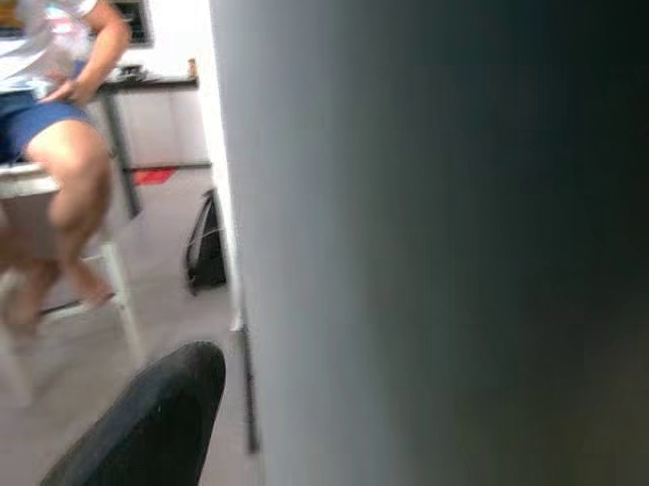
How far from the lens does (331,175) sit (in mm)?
76

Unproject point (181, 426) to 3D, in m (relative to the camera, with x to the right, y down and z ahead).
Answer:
(-0.026, 0.033, 0.072)

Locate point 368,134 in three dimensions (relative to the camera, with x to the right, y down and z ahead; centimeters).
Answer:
(0.7, -1.9, 7.2)

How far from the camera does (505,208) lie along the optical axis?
7.6 centimetres

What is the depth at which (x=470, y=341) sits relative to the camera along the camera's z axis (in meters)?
0.073

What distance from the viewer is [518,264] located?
7.2 cm

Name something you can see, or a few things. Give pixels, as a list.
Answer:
- white stool [30,186]

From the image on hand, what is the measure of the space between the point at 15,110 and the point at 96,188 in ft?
0.808

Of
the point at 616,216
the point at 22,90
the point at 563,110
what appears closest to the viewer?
the point at 563,110

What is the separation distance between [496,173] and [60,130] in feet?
3.648

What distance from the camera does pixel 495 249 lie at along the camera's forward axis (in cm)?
7.1

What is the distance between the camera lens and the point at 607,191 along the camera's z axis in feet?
0.270

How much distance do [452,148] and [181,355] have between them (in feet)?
0.228

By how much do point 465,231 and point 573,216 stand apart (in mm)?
27

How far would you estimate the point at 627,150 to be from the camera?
80 millimetres

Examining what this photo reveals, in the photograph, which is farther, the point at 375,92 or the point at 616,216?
the point at 616,216

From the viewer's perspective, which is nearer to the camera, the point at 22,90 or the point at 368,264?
the point at 368,264

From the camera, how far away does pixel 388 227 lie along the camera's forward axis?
0.266 feet
